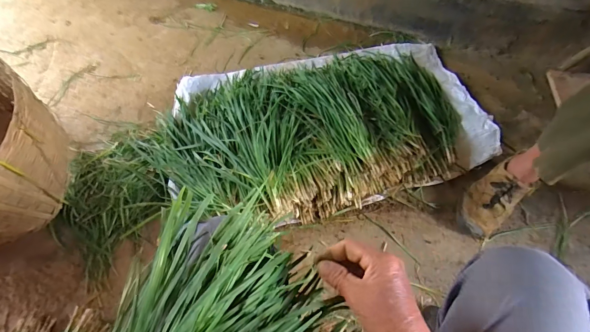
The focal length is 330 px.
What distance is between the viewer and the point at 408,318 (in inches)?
11.20

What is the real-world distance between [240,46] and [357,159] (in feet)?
2.03

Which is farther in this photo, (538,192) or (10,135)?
(538,192)

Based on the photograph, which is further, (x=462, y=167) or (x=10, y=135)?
(x=462, y=167)

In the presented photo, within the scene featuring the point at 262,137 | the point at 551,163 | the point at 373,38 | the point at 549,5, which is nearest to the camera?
the point at 551,163

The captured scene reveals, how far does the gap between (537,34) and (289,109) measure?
80.7cm

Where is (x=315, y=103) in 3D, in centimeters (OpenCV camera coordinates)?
(5.0, -15.5, 82.3)

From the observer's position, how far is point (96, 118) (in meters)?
0.98

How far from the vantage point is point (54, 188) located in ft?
2.51

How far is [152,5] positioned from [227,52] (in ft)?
1.35

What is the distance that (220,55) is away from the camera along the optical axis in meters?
1.10

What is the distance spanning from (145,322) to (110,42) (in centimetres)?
112.4

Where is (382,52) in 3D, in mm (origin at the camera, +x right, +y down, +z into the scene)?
(288, -373, 1091)

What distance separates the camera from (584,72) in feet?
3.10

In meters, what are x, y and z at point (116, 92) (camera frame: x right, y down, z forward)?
(-0.556, -0.229, 1.034)

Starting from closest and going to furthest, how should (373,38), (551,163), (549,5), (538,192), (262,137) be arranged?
(551,163) < (262,137) < (538,192) < (549,5) < (373,38)

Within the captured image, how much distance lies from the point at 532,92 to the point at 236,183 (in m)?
0.95

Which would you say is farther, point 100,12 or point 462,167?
point 100,12

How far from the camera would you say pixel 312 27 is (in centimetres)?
119.7

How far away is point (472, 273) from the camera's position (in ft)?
1.26

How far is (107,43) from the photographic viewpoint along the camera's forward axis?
1.13 m

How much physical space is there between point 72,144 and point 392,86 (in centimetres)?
91.7

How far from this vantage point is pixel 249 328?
1.016 feet
